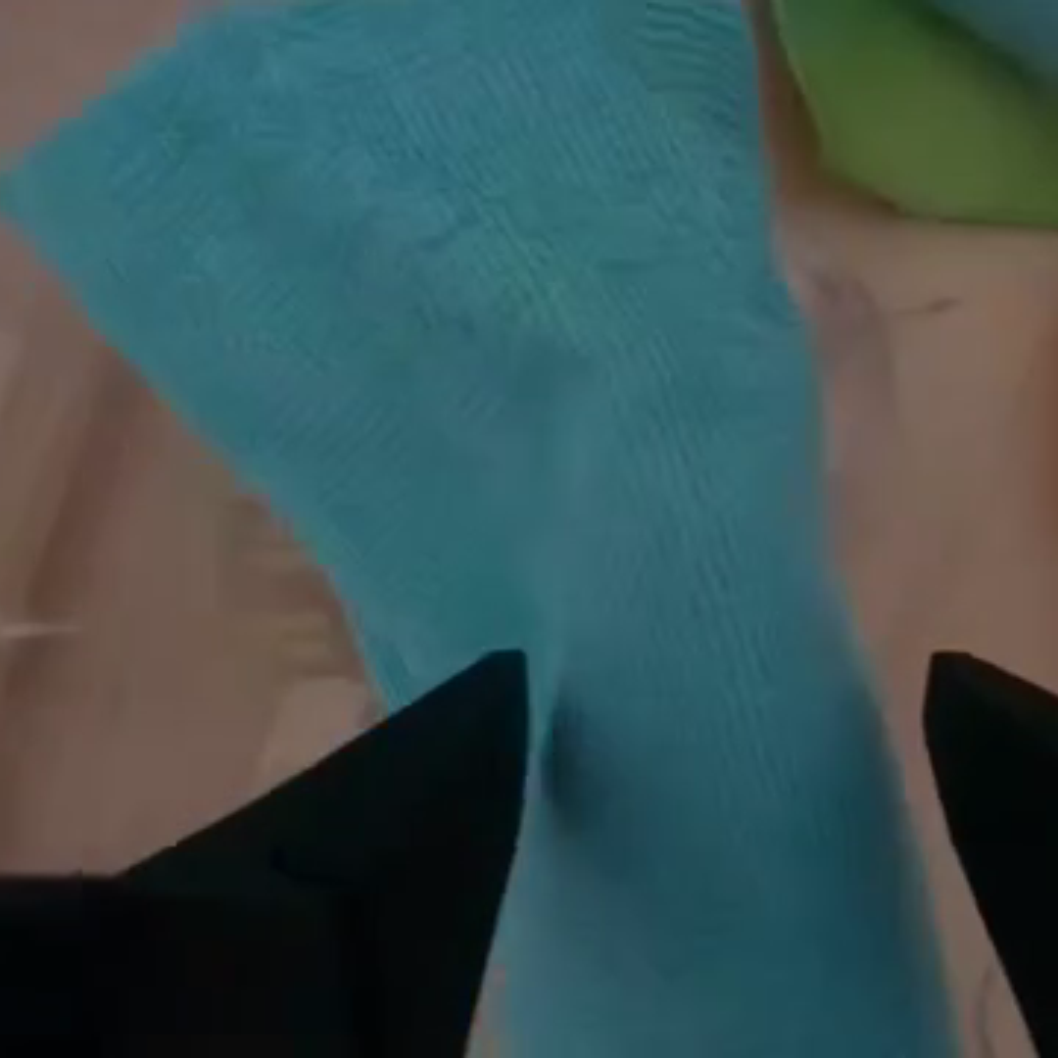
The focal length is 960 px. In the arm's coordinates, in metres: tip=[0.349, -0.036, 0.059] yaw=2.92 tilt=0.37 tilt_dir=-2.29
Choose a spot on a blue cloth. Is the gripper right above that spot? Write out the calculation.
Blue cloth: pixel (401, 216)
Where the gripper would land: (735, 699)
Gap right in the picture ≈ -0.039 m
Gap up in the picture ≈ 0.059 m
Picture right, in the arm's axes = (cos(yaw), sin(yaw)) = (cos(2.92), sin(2.92)) = (-0.976, 0.220)
Picture up, in the arm's axes = (-sin(yaw), cos(yaw)) = (-0.220, -0.976)
Move = gap right × picture right + gap up × picture up = -0.039 × (-0.976, 0.220) + 0.059 × (-0.220, -0.976) = (0.025, -0.066) m
New position = tip + move = (0.349, -0.036) + (0.025, -0.066) = (0.374, -0.102) m
Length of the move = √(0.025² + (-0.066)²) = 0.071 m
Lined up (within 0.02 m)? 0.071 ≥ 0.02, so no
